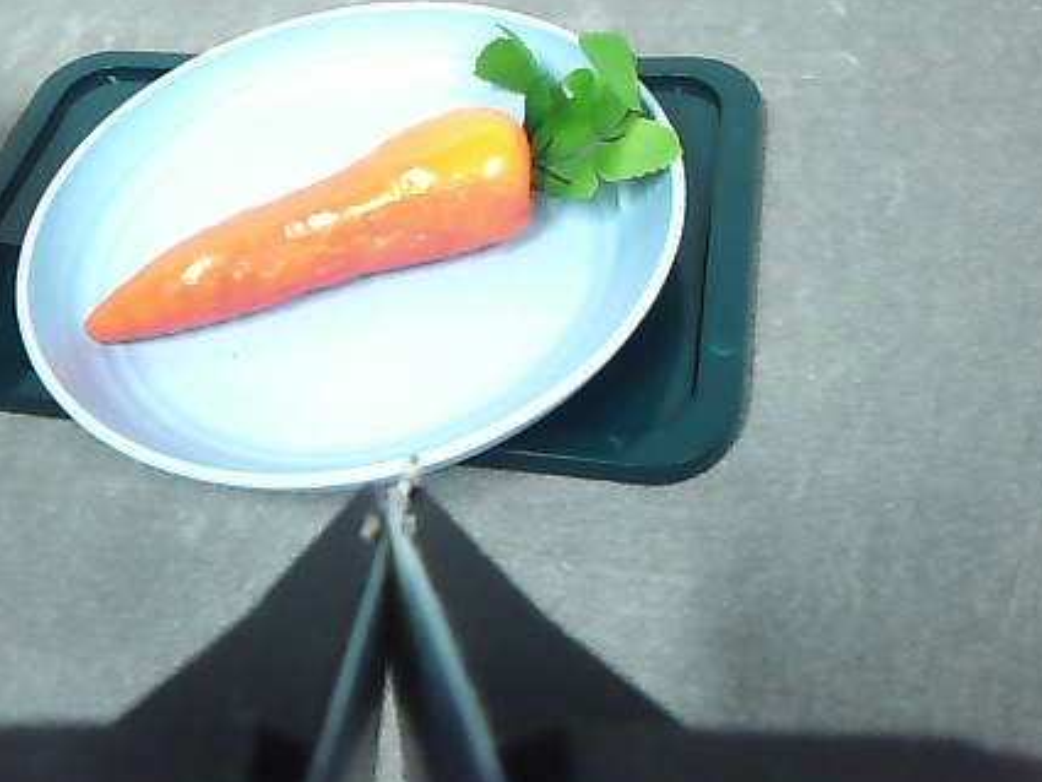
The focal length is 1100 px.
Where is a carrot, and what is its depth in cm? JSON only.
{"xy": [319, 226], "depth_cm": 31.5}
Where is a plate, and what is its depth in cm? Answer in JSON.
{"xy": [319, 393], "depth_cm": 31.2}
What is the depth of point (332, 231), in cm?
31.4
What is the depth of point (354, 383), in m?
0.311
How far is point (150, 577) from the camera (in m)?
0.295
